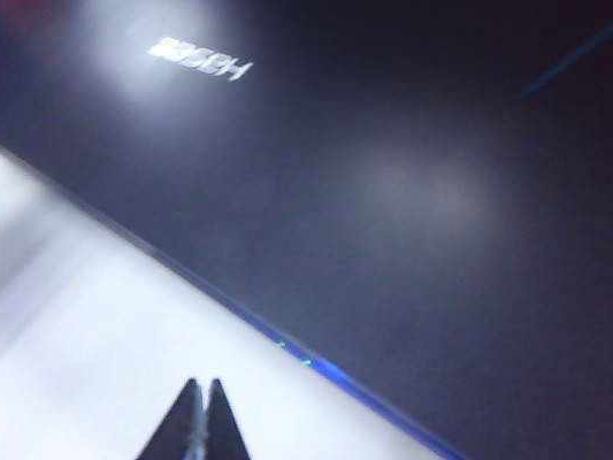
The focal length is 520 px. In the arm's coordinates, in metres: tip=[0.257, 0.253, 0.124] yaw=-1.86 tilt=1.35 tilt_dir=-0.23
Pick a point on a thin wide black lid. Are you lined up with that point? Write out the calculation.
Thin wide black lid: at (338, 115)
Spot straight below the gripper: (248, 448)
Error right in the image: about 0.032 m
Error up in the image: about 0.102 m
Image right, in the arm's axes = (cos(yaw), sin(yaw)) = (cos(-1.86), sin(-1.86)) = (-0.285, -0.958)
Image up, in the arm's axes = (-sin(yaw), cos(yaw)) = (0.958, -0.285)
Move = error right * image right + error up * image up = 0.032 * (-0.285, -0.958) + 0.102 * (0.958, -0.285) = (0.089, -0.060) m
New position = tip + move = (0.257, 0.253) + (0.089, -0.060) = (0.346, 0.193) m
Distance to move = sqrt(0.089^2 + (-0.060)^2) = 0.107 m
Lined up (within 0.02 m)? 0.107 >= 0.02, so no
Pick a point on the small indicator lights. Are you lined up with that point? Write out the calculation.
Small indicator lights: at (282, 344)
Spot straight below the gripper: (248, 448)
Error right in the image: about 0.008 m
Error up in the image: about 0.026 m
Image right, in the arm's axes = (cos(yaw), sin(yaw)) = (cos(-1.86), sin(-1.86)) = (-0.285, -0.958)
Image up, in the arm's axes = (-sin(yaw), cos(yaw)) = (0.958, -0.285)
Move = error right * image right + error up * image up = 0.008 * (-0.285, -0.958) + 0.026 * (0.958, -0.285) = (0.023, -0.015) m
New position = tip + move = (0.257, 0.253) + (0.023, -0.015) = (0.280, 0.238) m
Distance to move = sqrt(0.023^2 + (-0.015)^2) = 0.027 m
Lined up (within 0.02 m)? 0.027 >= 0.02, so no
